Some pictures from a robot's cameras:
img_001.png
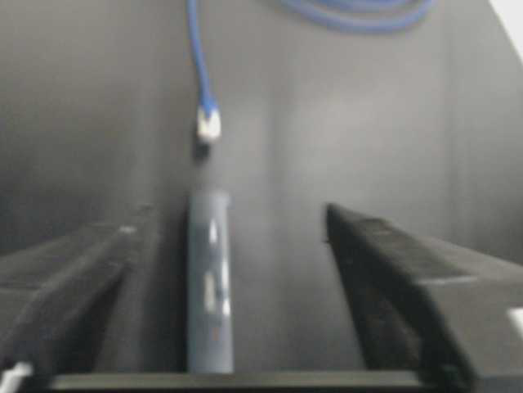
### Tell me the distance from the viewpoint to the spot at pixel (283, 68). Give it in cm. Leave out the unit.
38.8

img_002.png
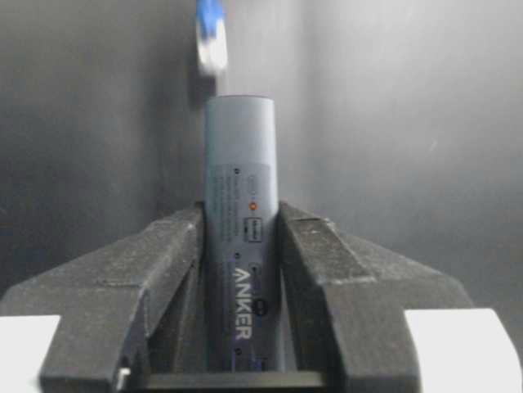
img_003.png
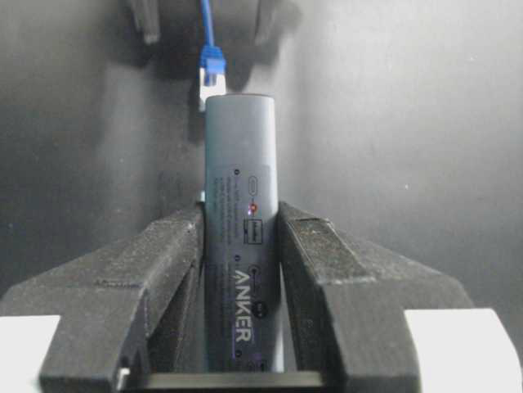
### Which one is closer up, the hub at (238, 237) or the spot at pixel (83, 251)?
hub at (238, 237)

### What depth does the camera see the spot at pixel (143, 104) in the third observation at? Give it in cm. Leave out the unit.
29.4

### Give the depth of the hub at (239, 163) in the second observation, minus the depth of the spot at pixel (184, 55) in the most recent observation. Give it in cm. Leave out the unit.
-16.6

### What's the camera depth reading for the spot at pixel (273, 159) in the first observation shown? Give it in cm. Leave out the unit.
34.4

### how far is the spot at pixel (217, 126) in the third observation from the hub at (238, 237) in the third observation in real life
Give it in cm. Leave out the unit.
3.4

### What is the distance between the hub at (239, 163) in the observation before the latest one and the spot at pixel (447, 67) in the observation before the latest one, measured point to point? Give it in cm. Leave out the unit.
19.4

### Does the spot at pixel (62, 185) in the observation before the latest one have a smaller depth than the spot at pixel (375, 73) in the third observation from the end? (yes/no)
yes

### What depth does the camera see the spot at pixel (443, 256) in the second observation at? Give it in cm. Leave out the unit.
24.0

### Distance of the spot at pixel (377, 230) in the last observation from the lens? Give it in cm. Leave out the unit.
27.1

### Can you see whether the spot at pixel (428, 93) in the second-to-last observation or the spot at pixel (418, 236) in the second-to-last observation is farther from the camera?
spot at pixel (428, 93) in the second-to-last observation

